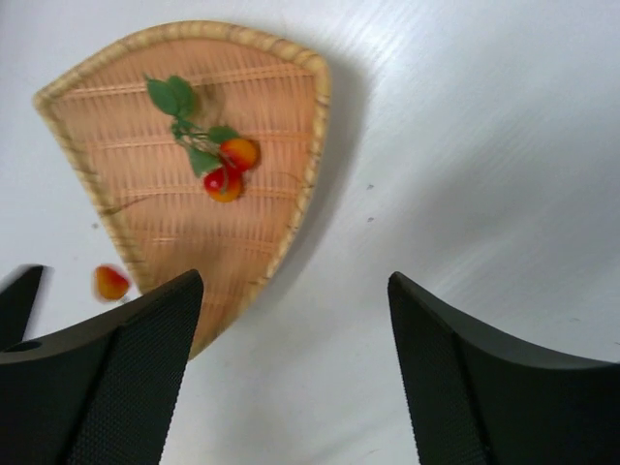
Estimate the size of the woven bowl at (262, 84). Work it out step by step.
Real size: about 17.3 cm
Opposite edges: (149, 29), (281, 261)
Size in the image = sqrt((281 - 149)^2 + (261 - 29)^2) = 267 px
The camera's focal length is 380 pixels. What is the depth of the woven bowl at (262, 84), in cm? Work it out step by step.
Depth = focal length * real size / size in the image = 380 * 17.3 / 267 = 24.6 cm
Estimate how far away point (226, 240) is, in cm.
28.8
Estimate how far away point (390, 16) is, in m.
0.213
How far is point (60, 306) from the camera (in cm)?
42.4
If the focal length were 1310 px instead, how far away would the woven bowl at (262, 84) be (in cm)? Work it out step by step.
Depth = focal length * real size / size in the image = 1310 * 17.3 / 267 = 84.9 cm
